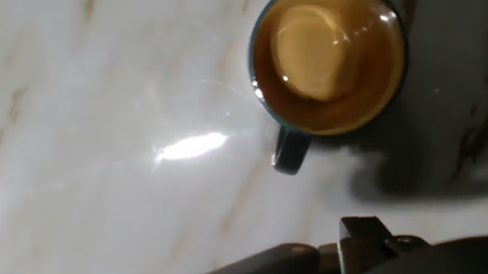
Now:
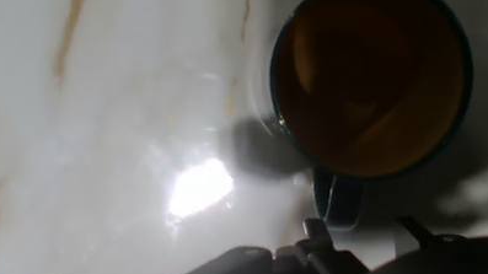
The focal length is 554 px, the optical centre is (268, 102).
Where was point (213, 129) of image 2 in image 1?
[206, 81]
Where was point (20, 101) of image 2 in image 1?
[52, 27]
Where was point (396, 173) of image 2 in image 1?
[332, 136]
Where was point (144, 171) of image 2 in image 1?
[142, 104]
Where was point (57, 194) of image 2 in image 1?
[68, 109]
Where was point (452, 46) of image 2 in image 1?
[398, 46]
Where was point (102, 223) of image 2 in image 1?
[100, 139]
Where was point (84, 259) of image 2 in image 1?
[80, 166]
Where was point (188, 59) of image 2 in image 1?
[196, 19]
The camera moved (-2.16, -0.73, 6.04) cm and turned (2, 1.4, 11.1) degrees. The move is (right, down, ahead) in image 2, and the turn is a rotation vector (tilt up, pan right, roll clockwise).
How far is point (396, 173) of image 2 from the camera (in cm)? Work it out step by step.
In image 1: (332, 136)
Lens distortion: small
With the camera's turn undone = (332, 136) rotated by (-2, -1.4, -11.1) degrees = (326, 144)
Shift in x = 326 − 396 = -70 px
Pixels from centre = 326 − 268 = 58 px
Depth = (focal length × move right − pixels from centre × move ahead) / shift = (554 × (-2.16) − 58 × 6.04) / (-70) = (-1196.64 − 350.32) / (-70) = -1546.96 / (-70) = 22.1 cm
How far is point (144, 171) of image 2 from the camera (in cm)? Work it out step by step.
In image 1: (142, 104)
Lens distortion: small
With the camera's turn undone = (142, 104) rotated by (-2, -1.4, -11.1) degrees = (132, 149)
Shift in y = 149 − 171 = -22 px
Pixels from centre = 149 − 102 = 47 px
Depth = (focal length × move down − pixels from centre × move ahead) / shift = (554 × (-0.73) − 47 × 6.04) / (-22) = (-404.42 − 283.88) / (-22) = -688.3 / (-22) = 31.3 cm
